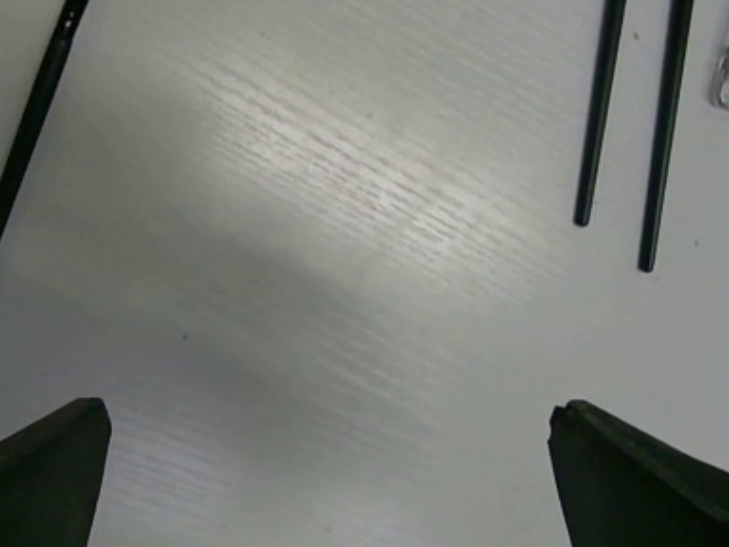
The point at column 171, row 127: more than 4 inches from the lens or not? Yes
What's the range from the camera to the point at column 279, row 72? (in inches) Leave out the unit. 9.0
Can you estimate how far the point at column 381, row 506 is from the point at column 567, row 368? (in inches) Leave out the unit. 3.3
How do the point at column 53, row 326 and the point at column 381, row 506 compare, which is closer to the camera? point at column 53, row 326
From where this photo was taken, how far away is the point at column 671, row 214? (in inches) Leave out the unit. 10.6
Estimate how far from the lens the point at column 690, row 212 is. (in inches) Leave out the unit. 10.7
